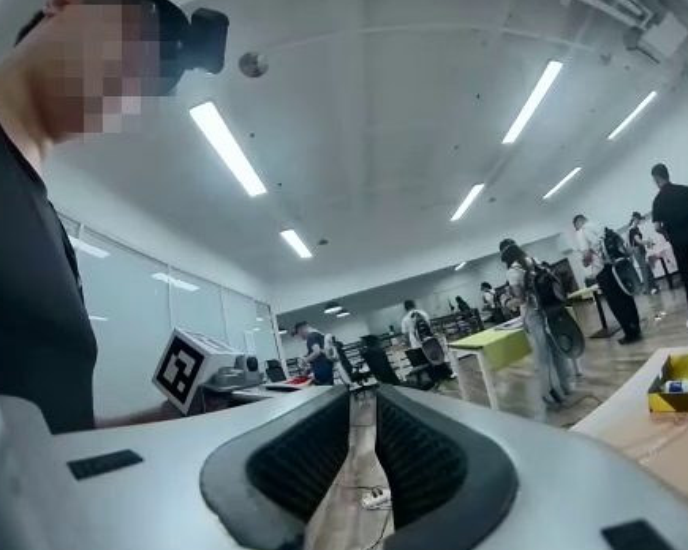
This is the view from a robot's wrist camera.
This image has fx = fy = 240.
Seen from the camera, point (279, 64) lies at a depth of 76 inches.
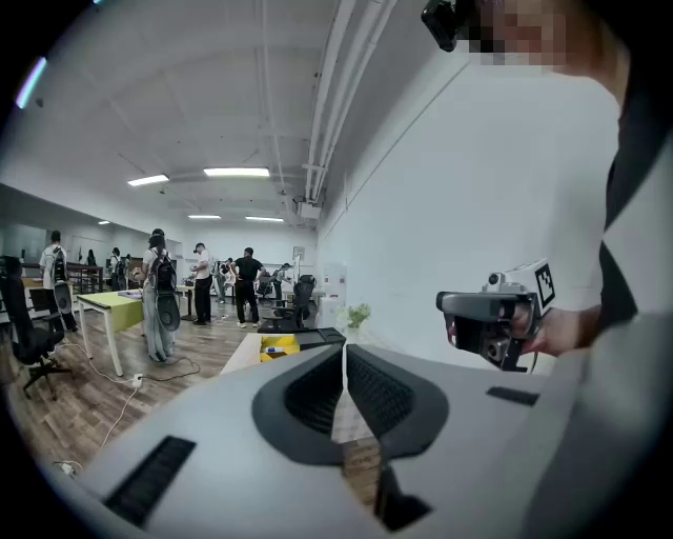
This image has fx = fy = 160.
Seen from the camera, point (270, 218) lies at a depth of 190 inches.
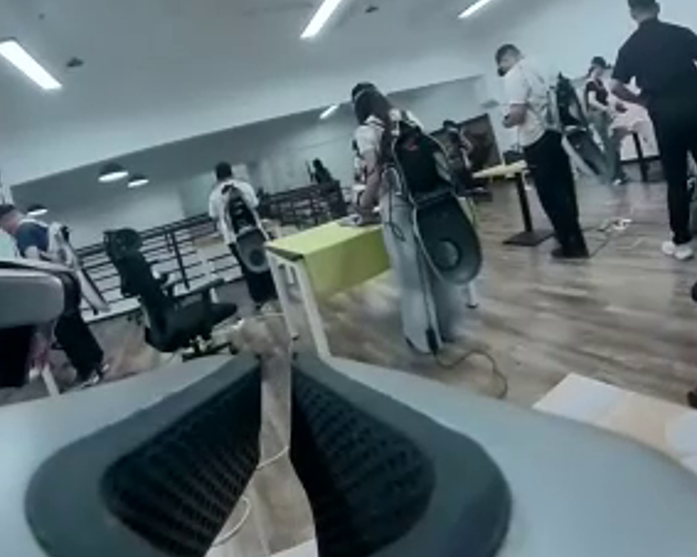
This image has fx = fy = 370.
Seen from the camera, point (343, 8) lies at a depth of 175 inches.
